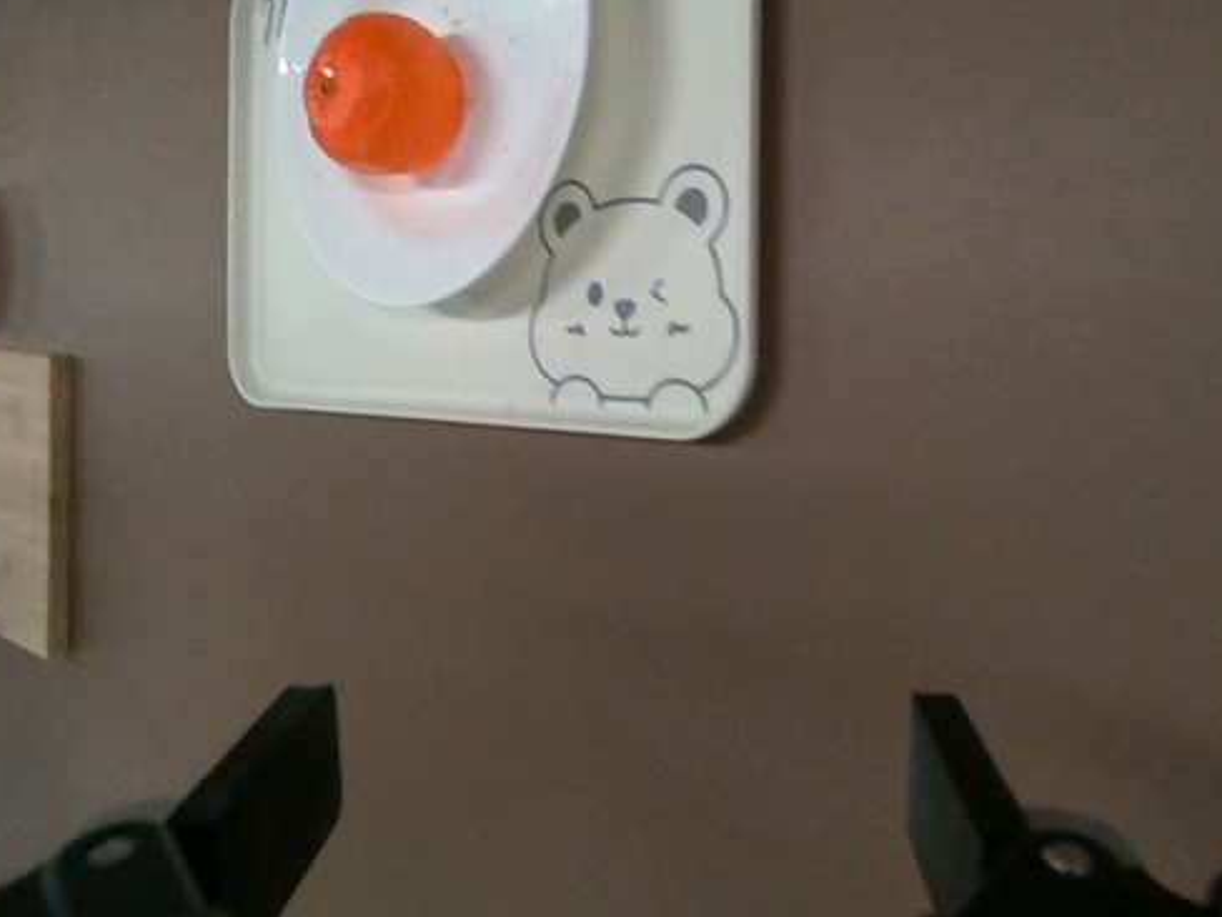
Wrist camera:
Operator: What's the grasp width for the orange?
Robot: 0.069 meters
